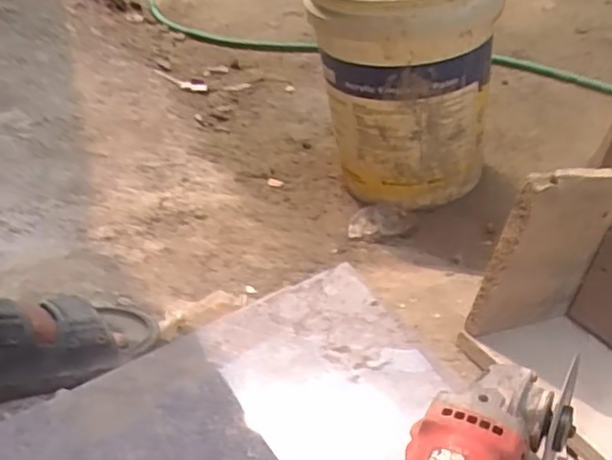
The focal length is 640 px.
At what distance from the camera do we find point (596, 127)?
1318 mm

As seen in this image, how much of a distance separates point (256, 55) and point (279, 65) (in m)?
0.096

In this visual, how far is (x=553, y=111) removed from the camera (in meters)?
1.438

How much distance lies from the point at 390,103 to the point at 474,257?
276mm

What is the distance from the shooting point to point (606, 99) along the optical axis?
4.539ft

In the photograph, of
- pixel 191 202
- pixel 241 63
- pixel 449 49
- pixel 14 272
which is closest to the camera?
pixel 14 272

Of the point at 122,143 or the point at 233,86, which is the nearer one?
the point at 122,143

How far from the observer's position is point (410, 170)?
3.570 feet

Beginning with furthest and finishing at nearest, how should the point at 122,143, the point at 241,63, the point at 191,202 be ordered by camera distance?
the point at 241,63 → the point at 122,143 → the point at 191,202

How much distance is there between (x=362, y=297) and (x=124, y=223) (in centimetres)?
52.9

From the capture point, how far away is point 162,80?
1.594 m

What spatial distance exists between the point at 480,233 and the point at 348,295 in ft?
1.655

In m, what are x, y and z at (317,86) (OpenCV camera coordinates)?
(0.030, -0.352, 1.598)

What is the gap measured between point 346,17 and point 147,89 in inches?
27.92

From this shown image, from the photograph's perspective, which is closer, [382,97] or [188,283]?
[188,283]

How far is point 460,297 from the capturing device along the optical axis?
2.450 ft

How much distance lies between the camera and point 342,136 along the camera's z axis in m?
1.120

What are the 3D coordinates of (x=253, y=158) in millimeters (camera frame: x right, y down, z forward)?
(-105, -145, 1326)

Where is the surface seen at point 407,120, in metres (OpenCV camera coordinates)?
(0.163, -0.174, 1.021)

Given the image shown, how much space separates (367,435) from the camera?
0.482 metres

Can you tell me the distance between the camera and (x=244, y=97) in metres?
1.581

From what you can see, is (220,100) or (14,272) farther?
(220,100)

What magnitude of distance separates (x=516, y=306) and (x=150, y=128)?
0.897 m
